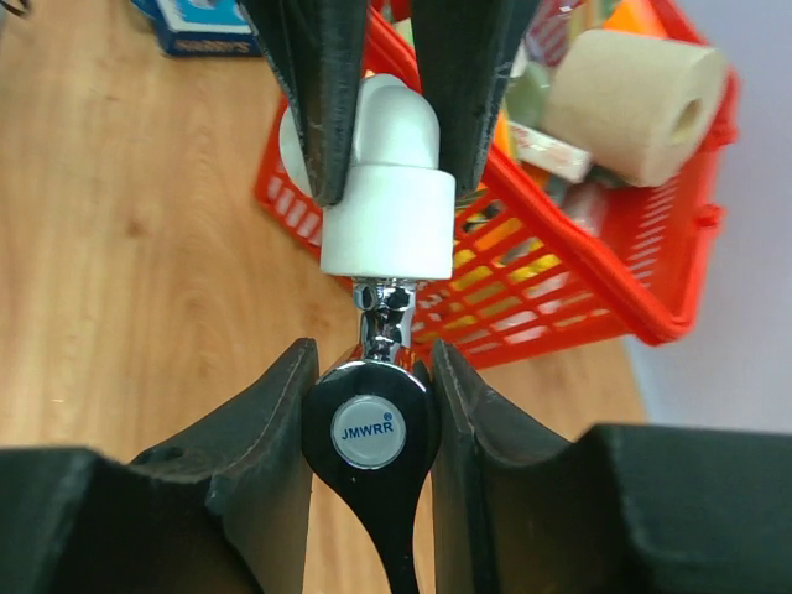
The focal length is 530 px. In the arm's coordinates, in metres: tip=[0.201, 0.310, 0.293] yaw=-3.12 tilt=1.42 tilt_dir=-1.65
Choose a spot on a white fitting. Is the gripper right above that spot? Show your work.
White fitting: pixel (389, 223)
Where the gripper would land: (349, 358)
Error right in the picture ≈ -0.005 m (measured parallel to the ground, though from here the point appears right of the landing spot)
Error up in the picture ≈ 0.024 m
Picture right, in the arm's axes = (cos(yaw), sin(yaw)) = (cos(-3.12), sin(-3.12)) = (-1.000, -0.022)
Picture up, in the arm's axes = (-sin(yaw), cos(yaw)) = (0.022, -1.000)
Move = error right · picture right + error up · picture up = -0.005 · (-1.000, -0.022) + 0.024 · (0.022, -1.000) = (0.006, -0.024) m
Goal = tip + move = (0.201, 0.310) + (0.006, -0.024) = (0.207, 0.286) m
Distance to move = √(0.006² + (-0.024)²) = 0.025 m
Lined up (within 0.02 m)? 0.025 ≥ 0.02, so no
